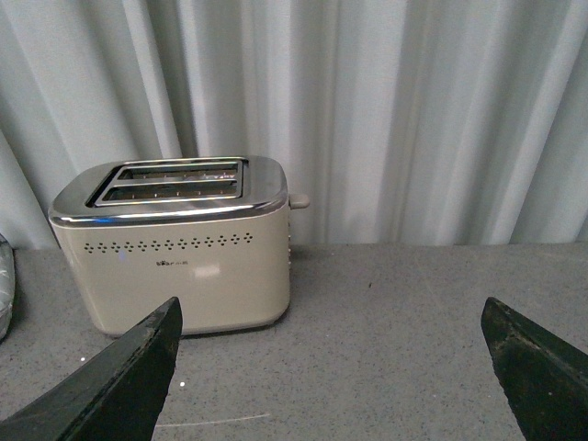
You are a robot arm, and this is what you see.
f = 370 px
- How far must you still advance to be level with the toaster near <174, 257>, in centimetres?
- 23.3 centimetres
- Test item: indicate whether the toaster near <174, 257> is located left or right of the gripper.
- left
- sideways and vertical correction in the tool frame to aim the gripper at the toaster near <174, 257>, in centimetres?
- 13.3 centimetres left; 14.9 centimetres down
